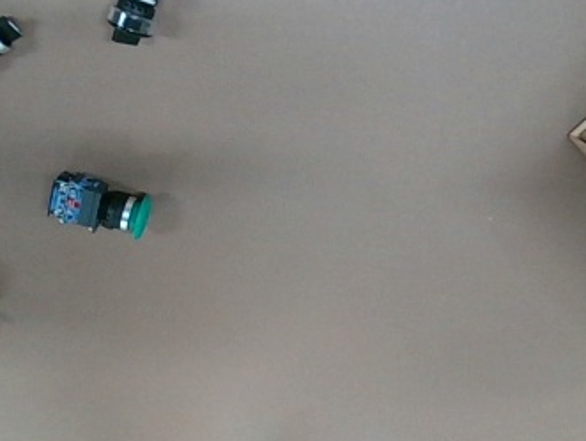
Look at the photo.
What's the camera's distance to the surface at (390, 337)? about 63.6 cm
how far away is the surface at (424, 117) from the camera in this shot about 55.9 cm
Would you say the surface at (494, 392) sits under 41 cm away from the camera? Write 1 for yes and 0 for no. 0
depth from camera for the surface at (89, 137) about 55.3 cm
